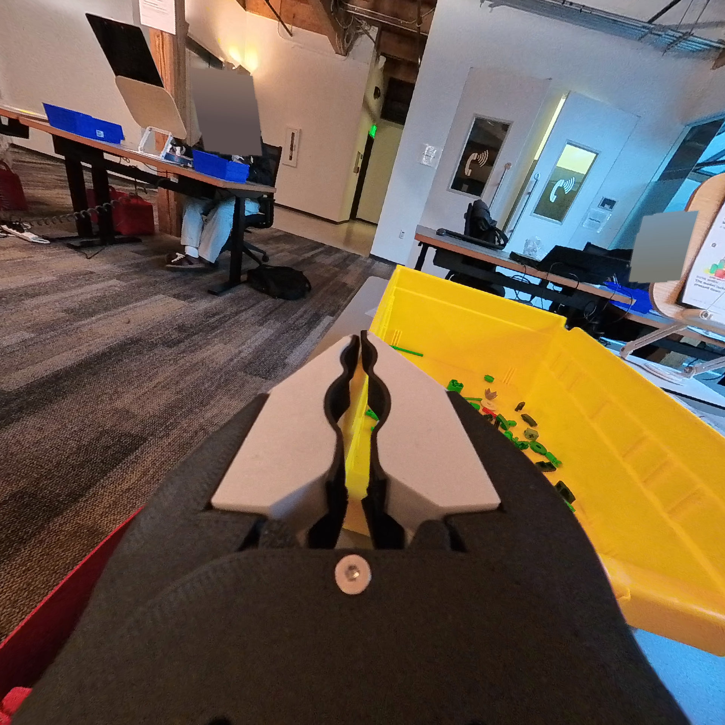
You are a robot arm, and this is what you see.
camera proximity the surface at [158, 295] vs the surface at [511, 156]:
The surface at [158, 295]
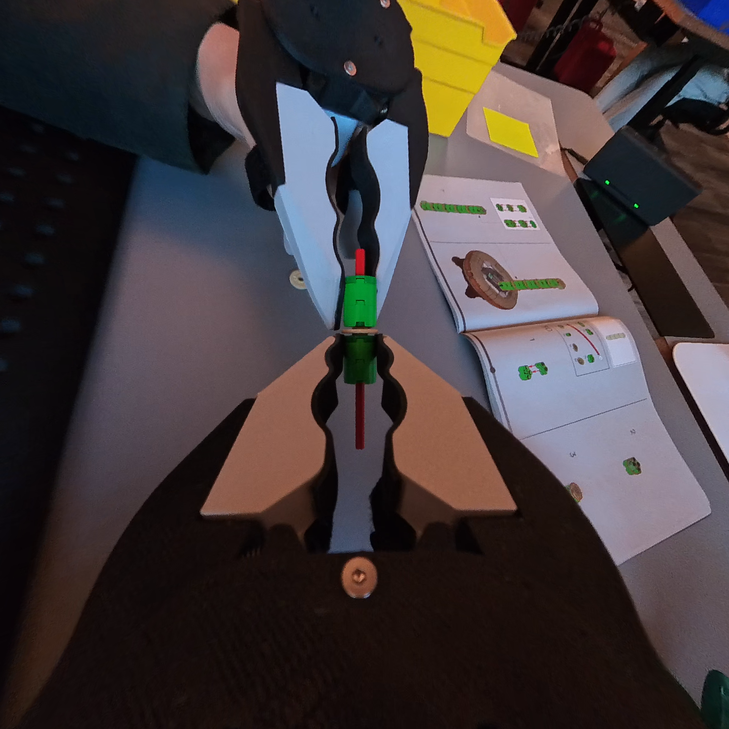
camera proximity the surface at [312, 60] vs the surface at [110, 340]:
The surface at [312, 60]
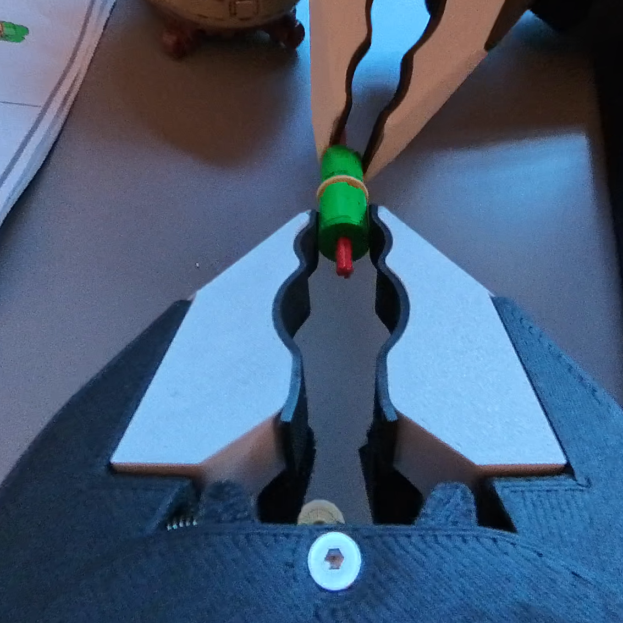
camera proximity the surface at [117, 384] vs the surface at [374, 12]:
The surface at [117, 384]
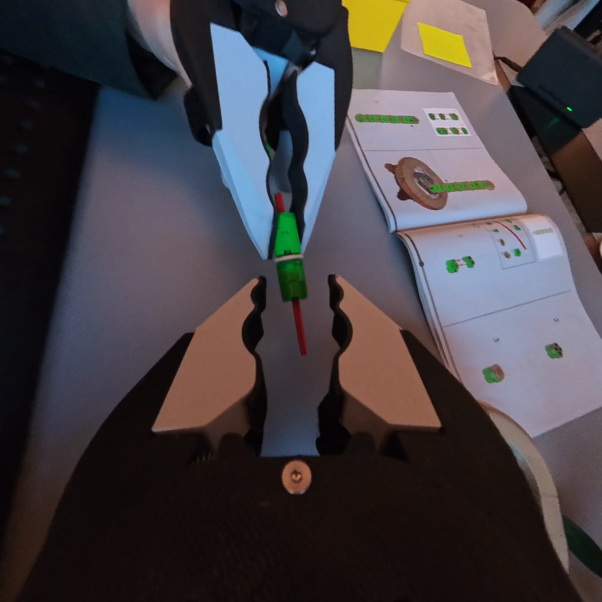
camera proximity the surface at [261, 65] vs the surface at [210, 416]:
The surface at [210, 416]
